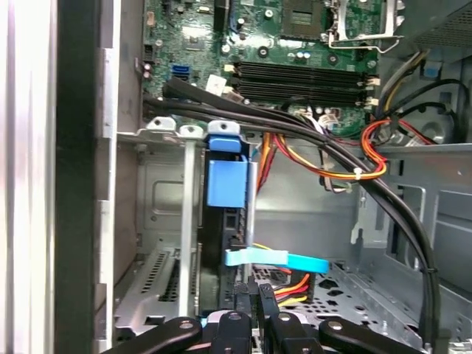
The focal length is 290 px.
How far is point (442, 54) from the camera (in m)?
0.31
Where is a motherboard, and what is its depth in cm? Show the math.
Position in the image: (261, 51)
Endpoints: (143, 35), (374, 74)
Apparent size = sqrt((374 - 143)**2 + (74 - 35)**2) = 234 px
Physical size ~ 24.2 cm
Depth = focal length * physical size / apparent size = 290 * 24.2 / 234 = 30.0 cm
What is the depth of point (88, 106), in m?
0.14
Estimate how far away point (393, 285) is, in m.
0.27
